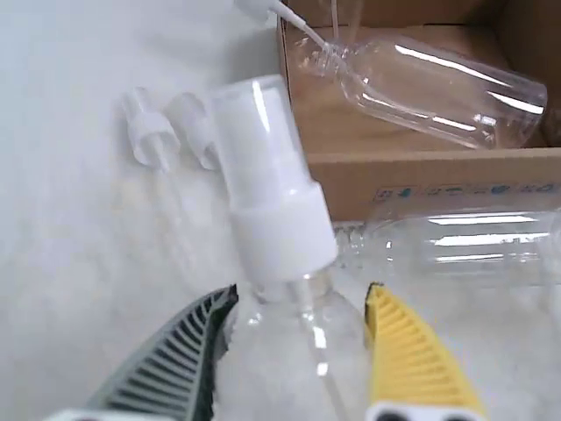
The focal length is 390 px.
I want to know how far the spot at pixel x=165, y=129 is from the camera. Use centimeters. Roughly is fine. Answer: In this image, the depth of the spot at pixel x=165, y=129 is roughly 23 cm.
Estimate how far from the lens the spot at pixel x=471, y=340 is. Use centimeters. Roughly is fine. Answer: Relative to the camera, the spot at pixel x=471, y=340 sits at a depth of 18 cm.
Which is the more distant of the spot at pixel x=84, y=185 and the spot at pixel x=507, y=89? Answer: Between the spot at pixel x=507, y=89 and the spot at pixel x=84, y=185, the one that lies farther from the camera is the spot at pixel x=507, y=89.
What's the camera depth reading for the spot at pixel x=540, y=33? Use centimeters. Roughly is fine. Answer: The depth of the spot at pixel x=540, y=33 is 26 cm.
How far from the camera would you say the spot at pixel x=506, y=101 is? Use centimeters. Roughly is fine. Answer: Seen from the camera, the spot at pixel x=506, y=101 lies at a depth of 26 cm.
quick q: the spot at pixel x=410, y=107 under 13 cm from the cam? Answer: no
